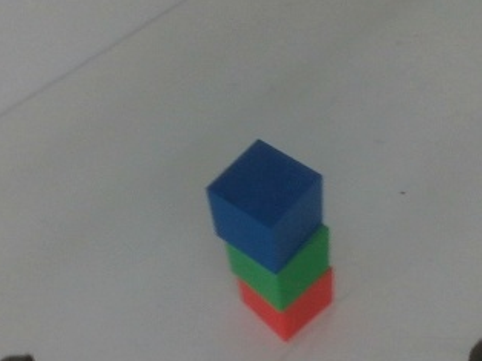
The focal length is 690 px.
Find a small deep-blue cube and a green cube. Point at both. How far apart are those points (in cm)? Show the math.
Small deep-blue cube: at (266, 191), depth ~ 41.9 cm
Green cube: at (280, 288), depth ~ 45.6 cm
Offset across the image ~ 6.3 cm
Depth offset = 45.6 - 41.9 = 3.7 cm
Total distance = sqrt(offset across the image**2 + depth offset**2) = sqrt(6.3**2 + 3.7**2) = 7.3 cm
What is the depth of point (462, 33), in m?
0.71
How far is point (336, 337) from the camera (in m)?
0.52
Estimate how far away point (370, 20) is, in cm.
74.4
